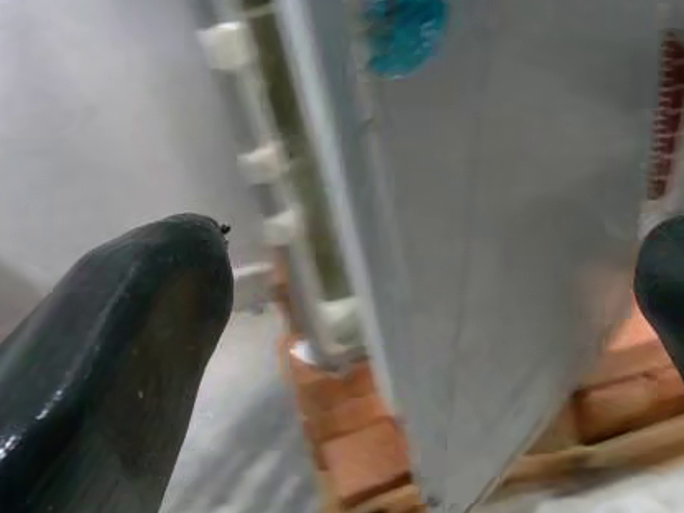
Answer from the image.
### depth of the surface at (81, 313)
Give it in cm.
From the lens, the surface at (81, 313) is about 6.8 centimeters away.

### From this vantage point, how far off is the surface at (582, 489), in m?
The surface at (582, 489) lies at roughly 0.896 meters from the camera.

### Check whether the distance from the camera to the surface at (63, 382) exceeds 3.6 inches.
no

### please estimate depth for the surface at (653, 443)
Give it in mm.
From where the picture was taken, the surface at (653, 443) is about 881 millimeters away.

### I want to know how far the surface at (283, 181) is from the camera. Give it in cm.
The distance between the lens and the surface at (283, 181) is 66.7 centimeters.

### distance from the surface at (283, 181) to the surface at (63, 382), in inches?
Between the surface at (283, 181) and the surface at (63, 382), the distance is 24.0 inches.

